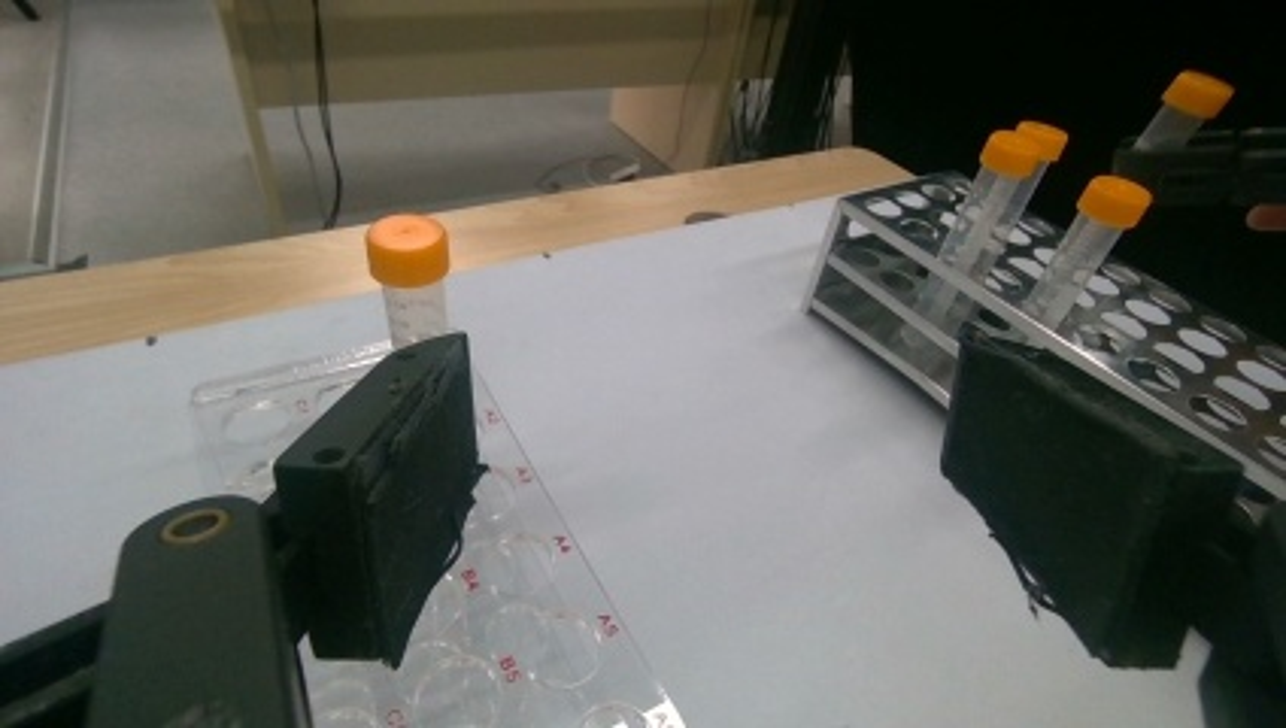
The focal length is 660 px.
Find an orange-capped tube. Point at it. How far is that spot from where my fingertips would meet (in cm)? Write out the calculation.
Where the fingertips would meet: at (700, 375), depth ≈ 11.2 cm
Orange-capped tube: at (407, 241), depth ≈ 17.0 cm
Ahead = object depth - fingertip depth = 17.0 - 11.2 = 5.8 cm
Right of the fingertips ≈ -7.0 cm
Down from the fingertips ≈ -3.4 cm
Distance = sqrt(ahead^2 + right^2 + down^2) = sqrt(5.8^2 + (-7.0)^2 + (-3.4)^2) = 9.7 cm
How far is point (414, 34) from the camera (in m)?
1.34
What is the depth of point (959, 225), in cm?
29.6
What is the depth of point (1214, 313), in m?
0.30
